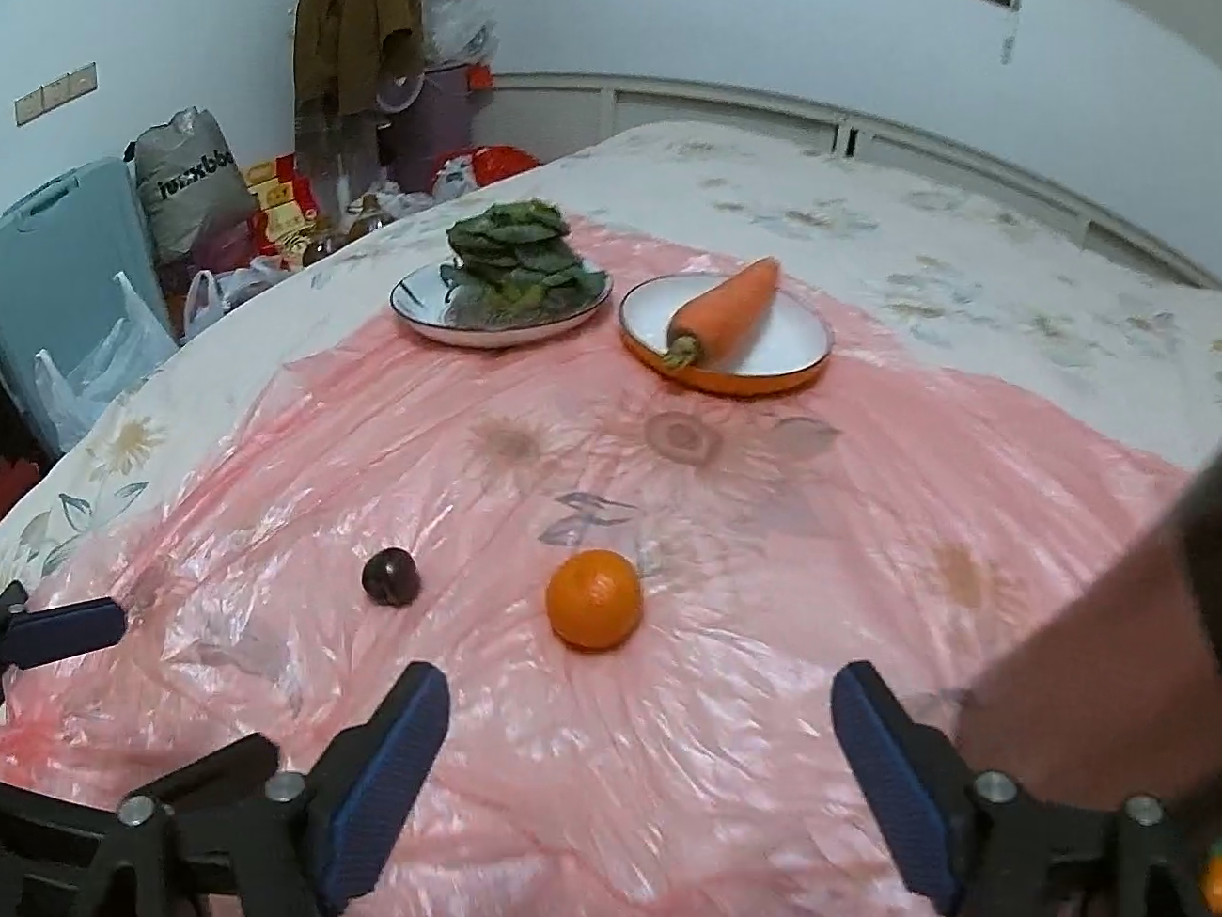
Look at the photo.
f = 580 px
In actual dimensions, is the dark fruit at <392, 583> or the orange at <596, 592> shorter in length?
The dark fruit
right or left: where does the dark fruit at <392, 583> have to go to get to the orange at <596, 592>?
Right
